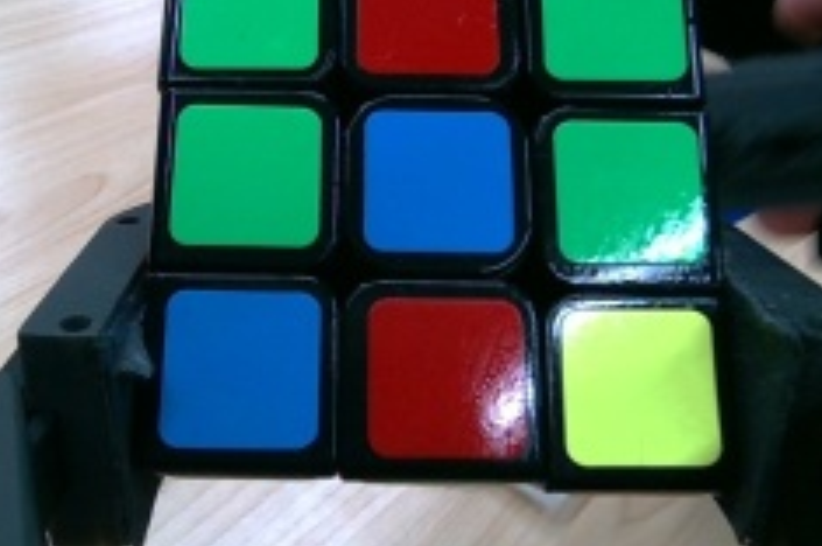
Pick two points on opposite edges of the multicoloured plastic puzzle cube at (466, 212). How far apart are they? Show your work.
Actual size ≈ 6.1 cm
Endpoints: (154, 205), (713, 219)
Size in pixels = √((713 - 154)² + (219 - 205)²) = 559 px
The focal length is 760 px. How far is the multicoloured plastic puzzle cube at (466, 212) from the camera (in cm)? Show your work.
Depth = focal length · actual size / size in pixels = 760 · 6.1 / 559 = 8.3 cm
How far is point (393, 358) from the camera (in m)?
0.077
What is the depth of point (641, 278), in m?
0.080
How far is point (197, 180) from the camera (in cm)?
8.4
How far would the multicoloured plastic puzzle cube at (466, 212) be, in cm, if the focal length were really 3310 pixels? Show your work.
Depth = focal length · actual size / size in pixels = 3310 · 6.1 / 559 = 36.1 cm
